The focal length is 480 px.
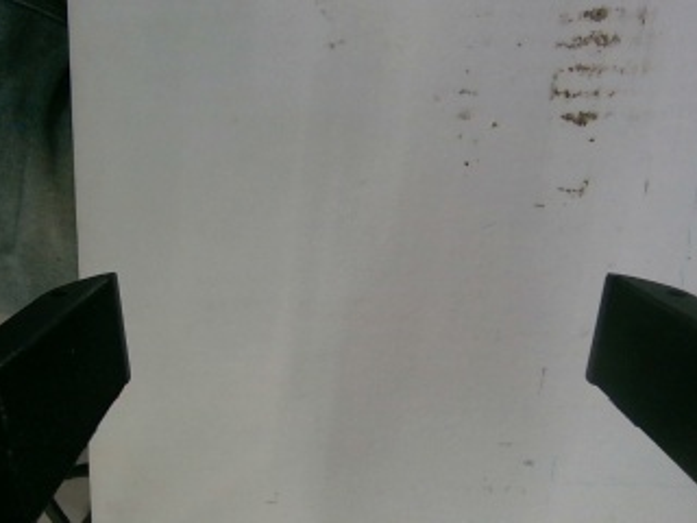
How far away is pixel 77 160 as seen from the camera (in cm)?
21.7

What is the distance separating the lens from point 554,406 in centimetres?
25.5

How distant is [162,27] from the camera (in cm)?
20.9

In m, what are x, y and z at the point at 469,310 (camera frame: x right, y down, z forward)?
(0.060, 0.025, 0.243)

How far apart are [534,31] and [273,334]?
0.617 feet

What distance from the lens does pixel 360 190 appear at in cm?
22.8

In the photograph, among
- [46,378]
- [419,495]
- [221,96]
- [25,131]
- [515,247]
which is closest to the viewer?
[46,378]

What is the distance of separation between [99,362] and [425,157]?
0.591 ft

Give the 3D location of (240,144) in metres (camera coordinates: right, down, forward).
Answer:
(-0.051, -0.055, 0.221)

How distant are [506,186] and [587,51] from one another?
70 millimetres

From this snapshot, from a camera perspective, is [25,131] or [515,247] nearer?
[515,247]

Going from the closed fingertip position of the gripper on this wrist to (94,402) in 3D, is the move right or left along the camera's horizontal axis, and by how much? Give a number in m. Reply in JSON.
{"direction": "left", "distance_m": 0.045}

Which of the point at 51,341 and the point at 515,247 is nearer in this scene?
the point at 51,341

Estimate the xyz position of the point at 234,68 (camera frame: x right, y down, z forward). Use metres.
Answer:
(-0.053, -0.089, 0.215)

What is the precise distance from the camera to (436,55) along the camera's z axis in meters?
0.22

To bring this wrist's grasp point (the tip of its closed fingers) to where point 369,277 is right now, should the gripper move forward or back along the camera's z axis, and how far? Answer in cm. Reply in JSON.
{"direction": "forward", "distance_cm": 12.3}

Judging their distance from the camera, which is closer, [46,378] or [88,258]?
[46,378]

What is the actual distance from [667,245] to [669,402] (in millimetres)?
194

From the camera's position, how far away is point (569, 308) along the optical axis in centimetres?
24.6

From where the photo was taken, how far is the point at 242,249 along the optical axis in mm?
229

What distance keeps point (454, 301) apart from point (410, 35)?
0.13 metres

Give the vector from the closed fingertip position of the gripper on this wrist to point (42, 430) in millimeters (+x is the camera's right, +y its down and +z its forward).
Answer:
(-45, 19, -46)

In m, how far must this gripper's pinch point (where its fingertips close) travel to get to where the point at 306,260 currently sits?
0.12

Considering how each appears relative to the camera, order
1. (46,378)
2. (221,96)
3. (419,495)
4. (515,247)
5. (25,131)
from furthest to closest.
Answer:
(25,131)
(419,495)
(515,247)
(221,96)
(46,378)

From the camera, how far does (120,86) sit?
0.21 meters

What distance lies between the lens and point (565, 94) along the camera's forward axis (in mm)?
227

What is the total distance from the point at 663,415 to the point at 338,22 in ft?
0.64
